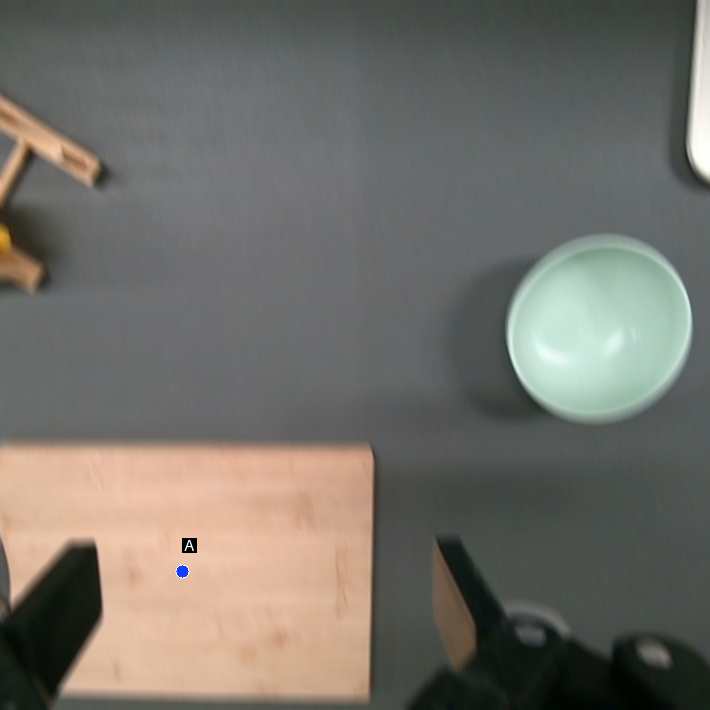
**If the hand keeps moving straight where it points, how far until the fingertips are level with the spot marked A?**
Approximately 330 millimeters.

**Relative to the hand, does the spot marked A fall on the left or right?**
The answer is left.

